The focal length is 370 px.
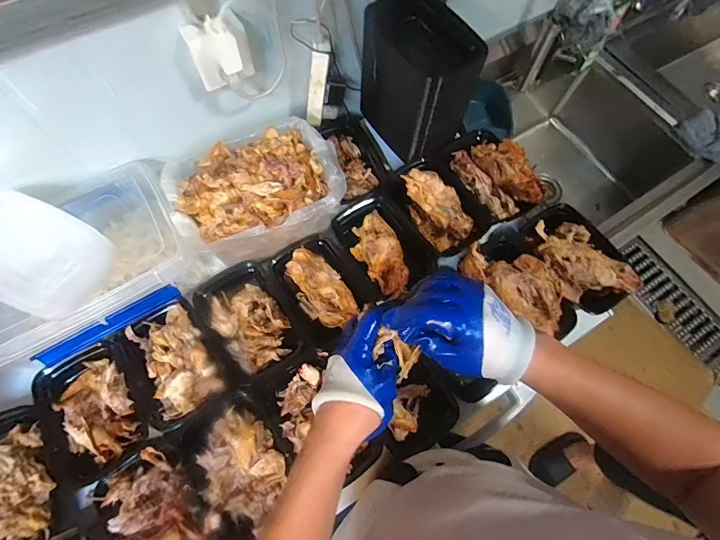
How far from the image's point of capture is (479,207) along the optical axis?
2.552ft

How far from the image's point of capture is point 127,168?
0.692 m

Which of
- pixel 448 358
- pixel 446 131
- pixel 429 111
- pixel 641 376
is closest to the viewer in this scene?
pixel 448 358

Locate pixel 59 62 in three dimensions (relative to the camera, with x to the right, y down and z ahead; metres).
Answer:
(-0.419, -0.289, 0.515)

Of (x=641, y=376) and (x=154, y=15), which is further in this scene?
(x=641, y=376)

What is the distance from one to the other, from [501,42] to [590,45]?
257mm

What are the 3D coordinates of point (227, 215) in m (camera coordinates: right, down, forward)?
(-0.216, -0.088, 0.602)

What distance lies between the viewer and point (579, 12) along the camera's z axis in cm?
88.8

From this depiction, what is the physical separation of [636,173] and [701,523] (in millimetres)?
1204

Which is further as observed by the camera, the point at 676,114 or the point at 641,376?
the point at 641,376

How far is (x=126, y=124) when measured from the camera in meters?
0.643

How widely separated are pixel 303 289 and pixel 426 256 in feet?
0.805

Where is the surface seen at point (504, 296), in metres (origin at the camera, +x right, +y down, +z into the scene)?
(0.246, 0.045, 0.628)

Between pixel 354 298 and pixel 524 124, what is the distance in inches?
47.08

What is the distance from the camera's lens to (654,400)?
386 millimetres

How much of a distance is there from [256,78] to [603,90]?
1158 millimetres

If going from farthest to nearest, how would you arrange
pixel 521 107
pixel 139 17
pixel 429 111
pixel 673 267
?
pixel 673 267, pixel 521 107, pixel 429 111, pixel 139 17

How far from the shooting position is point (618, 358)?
1775mm

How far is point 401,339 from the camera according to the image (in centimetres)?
39.5

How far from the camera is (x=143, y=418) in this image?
0.632 m

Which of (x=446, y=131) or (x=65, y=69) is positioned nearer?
(x=65, y=69)

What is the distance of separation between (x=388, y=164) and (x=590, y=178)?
93.6 centimetres

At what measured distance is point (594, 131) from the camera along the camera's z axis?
4.319 ft
